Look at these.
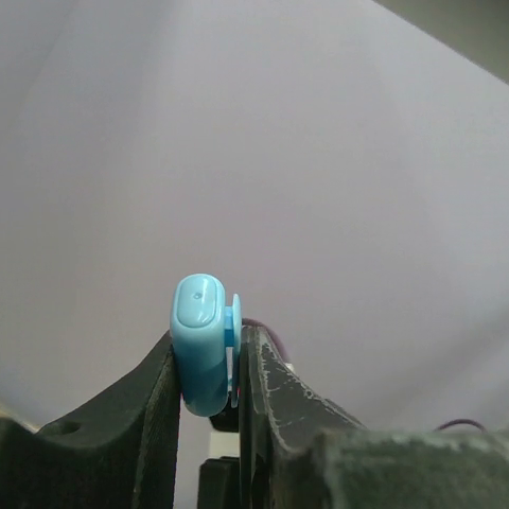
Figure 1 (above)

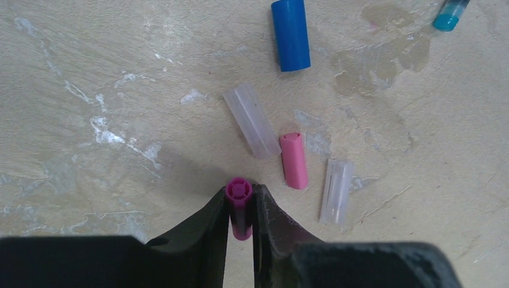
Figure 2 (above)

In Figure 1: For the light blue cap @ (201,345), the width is 1.8 cm.
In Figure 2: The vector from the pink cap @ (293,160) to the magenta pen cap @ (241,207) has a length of 4.0 cm.
